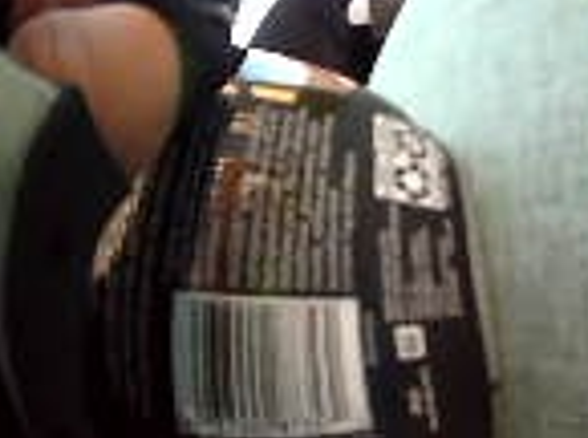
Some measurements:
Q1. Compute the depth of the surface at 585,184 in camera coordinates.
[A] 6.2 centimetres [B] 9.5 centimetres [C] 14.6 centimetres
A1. [A] 6.2 centimetres

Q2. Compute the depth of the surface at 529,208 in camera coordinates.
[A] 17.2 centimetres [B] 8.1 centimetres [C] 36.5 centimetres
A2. [B] 8.1 centimetres

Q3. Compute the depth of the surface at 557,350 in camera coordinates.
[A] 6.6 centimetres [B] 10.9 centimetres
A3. [A] 6.6 centimetres

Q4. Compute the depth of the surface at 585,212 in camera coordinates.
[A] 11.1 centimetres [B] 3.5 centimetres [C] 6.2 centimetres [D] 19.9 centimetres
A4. [C] 6.2 centimetres

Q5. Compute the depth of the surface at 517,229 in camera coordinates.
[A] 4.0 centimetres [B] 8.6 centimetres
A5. [B] 8.6 centimetres

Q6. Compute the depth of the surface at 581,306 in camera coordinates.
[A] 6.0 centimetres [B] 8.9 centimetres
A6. [A] 6.0 centimetres

